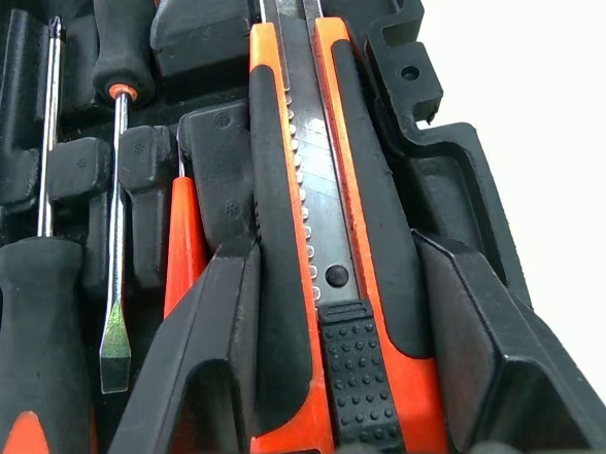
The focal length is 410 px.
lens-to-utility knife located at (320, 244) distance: 10.1cm.
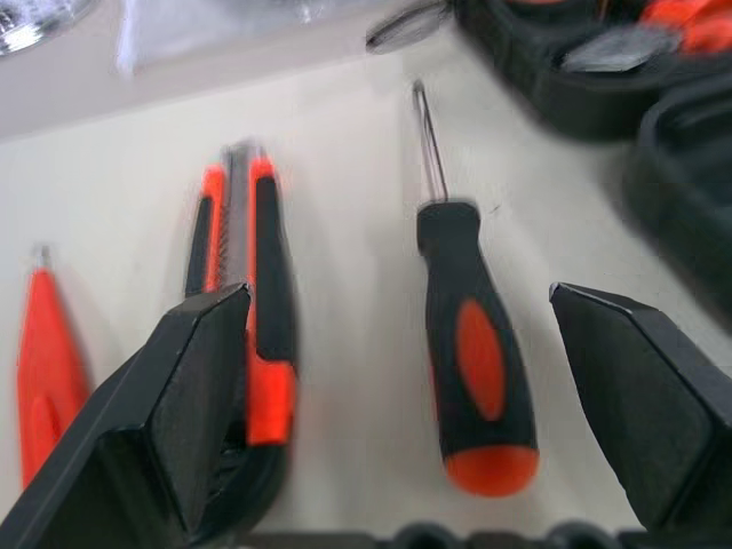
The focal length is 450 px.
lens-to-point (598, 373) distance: 8.4cm.
